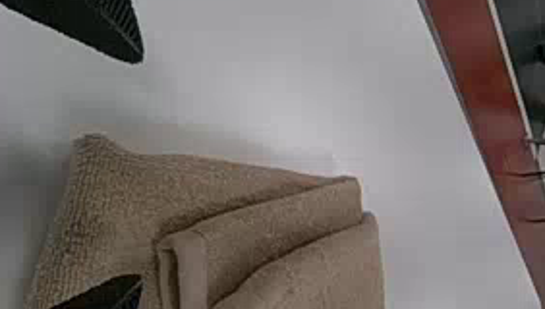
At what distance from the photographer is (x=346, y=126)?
0.359 m

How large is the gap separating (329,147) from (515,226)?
3.191 metres

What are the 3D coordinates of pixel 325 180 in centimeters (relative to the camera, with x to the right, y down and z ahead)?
(3.9, 1.9, 29.8)

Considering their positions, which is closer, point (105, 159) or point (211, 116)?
point (105, 159)

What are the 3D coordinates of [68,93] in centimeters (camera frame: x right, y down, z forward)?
(-9.9, -3.0, 21.5)

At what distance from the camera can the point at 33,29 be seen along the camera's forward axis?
206 mm

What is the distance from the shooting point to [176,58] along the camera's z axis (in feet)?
0.834

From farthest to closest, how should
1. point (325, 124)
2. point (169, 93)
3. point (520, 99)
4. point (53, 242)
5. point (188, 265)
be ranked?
point (520, 99) → point (325, 124) → point (169, 93) → point (188, 265) → point (53, 242)

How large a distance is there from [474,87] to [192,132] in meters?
2.724

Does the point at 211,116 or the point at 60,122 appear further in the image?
the point at 211,116

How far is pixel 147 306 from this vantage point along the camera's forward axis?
232 mm

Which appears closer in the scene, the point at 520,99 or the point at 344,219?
the point at 344,219

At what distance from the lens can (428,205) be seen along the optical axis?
449mm

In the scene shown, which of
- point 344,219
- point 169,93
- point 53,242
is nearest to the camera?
point 53,242

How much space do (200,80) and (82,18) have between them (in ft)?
0.363

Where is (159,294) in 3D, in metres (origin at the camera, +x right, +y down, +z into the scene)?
(-0.062, 0.078, 0.235)

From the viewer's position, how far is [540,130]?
3346 millimetres

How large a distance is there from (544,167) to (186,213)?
389.8 cm

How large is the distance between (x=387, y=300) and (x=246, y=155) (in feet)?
0.711

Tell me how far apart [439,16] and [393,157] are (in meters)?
2.252

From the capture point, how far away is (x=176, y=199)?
0.230 metres

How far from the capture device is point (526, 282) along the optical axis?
673 mm

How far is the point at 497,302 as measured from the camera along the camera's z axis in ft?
1.897
